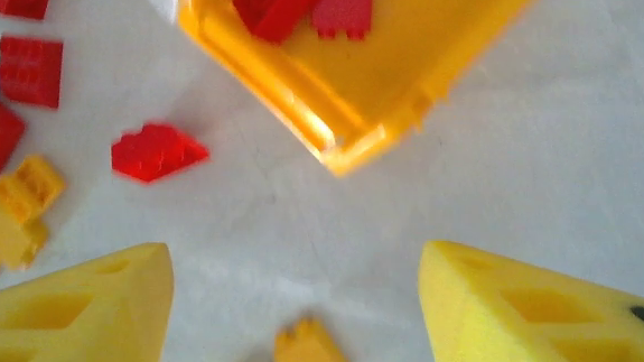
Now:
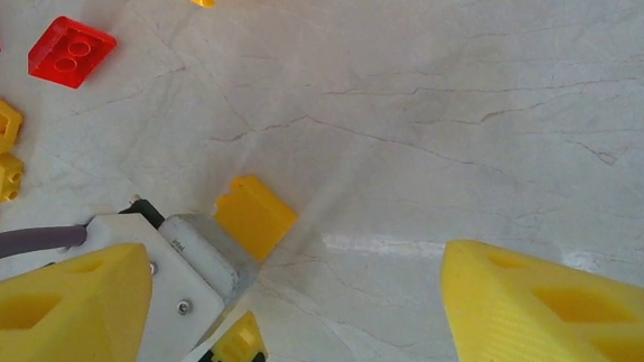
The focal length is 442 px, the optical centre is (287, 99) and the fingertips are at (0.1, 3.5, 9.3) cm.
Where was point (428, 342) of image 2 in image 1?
out of view
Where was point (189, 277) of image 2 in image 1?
out of view
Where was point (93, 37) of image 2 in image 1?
[189, 147]
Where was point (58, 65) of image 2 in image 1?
[143, 163]
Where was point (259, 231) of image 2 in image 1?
out of view
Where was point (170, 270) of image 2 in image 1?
out of view
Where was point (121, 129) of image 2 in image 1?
[183, 233]
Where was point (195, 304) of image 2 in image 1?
out of view
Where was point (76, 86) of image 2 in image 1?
[147, 181]
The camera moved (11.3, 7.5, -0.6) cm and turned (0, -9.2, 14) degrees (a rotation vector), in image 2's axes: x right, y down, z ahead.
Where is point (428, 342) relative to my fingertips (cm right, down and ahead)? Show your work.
In image 1: out of view, so can't triangulate
Estimated depth ≈ 24.1 cm
Right of the camera ≈ 7.8 cm
Down from the camera ≈ 13.4 cm
From the fingertips = (right, down, depth) - fingertips = (7.8, 13.4, 24.1) - (0.1, 3.5, 9.3) = (7.7, 9.9, 14.8) cm
If I closed now, would that point be between the fingertips? no
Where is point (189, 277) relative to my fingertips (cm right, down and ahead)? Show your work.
In image 1: out of view, so can't triangulate
Estimated depth ≈ 16.5 cm
Right of the camera = (x - centre x) * depth / focal length = (189 - 287) * 16.5 / 442 = -3.7 cm
Down from the camera = (y - centre y) * depth / focal length = (277 - 99) * 16.5 / 442 = 6.6 cm
From the fingertips = (right, down, depth) - fingertips = (-3.7, 6.6, 16.5) - (0.1, 3.5, 9.3) = (-3.8, 3.1, 7.2) cm
If I closed now, would that point be between the fingertips? no
